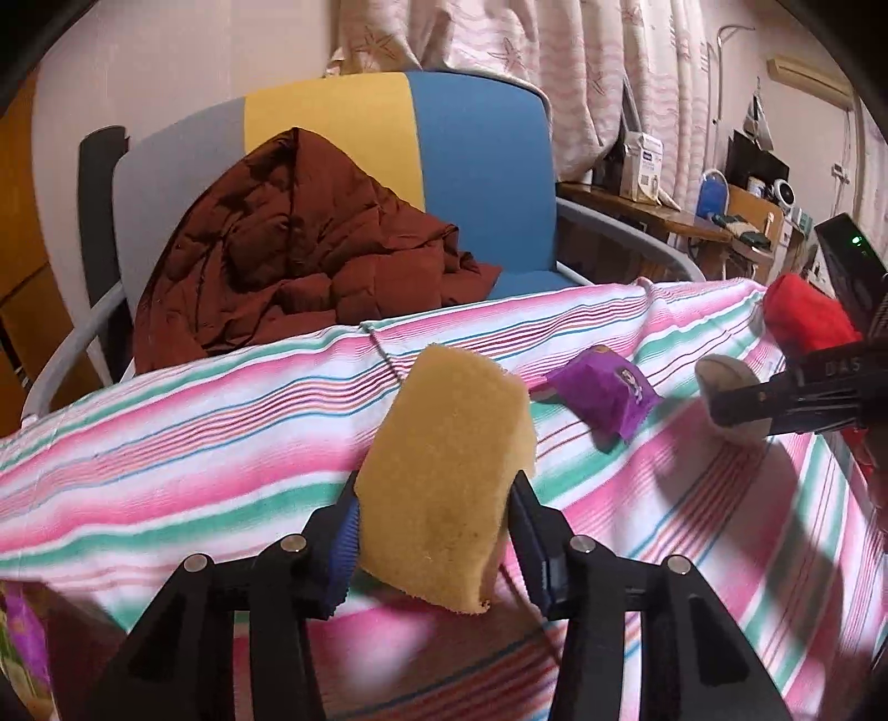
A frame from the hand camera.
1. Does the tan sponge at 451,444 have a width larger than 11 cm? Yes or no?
No.
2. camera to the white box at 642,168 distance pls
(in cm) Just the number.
74.0
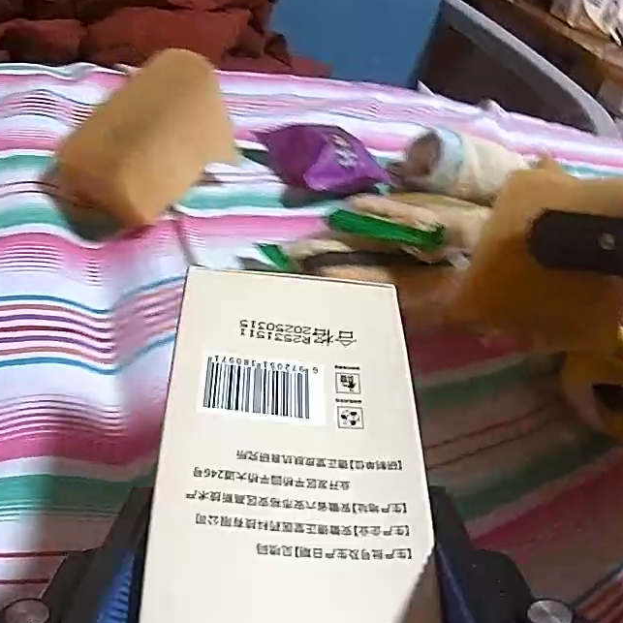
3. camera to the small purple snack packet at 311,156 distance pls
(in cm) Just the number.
29.3
